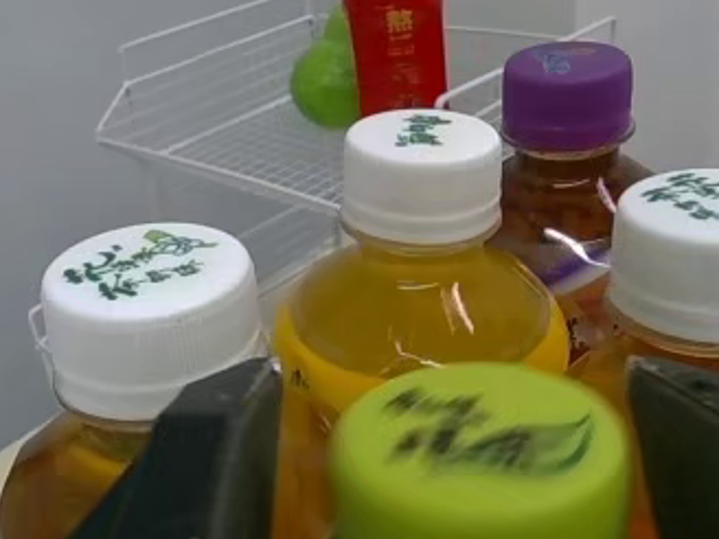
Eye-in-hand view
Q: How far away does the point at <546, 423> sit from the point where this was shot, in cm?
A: 8.1
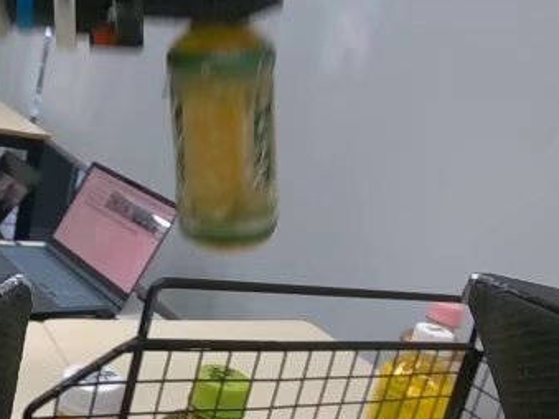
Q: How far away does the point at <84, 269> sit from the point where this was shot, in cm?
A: 107.3
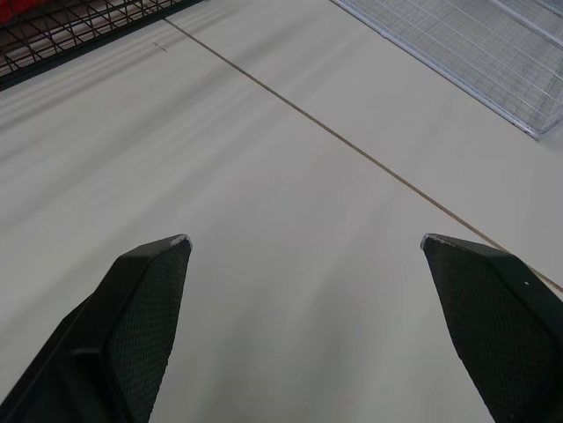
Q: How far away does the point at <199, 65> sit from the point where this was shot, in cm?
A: 28.0
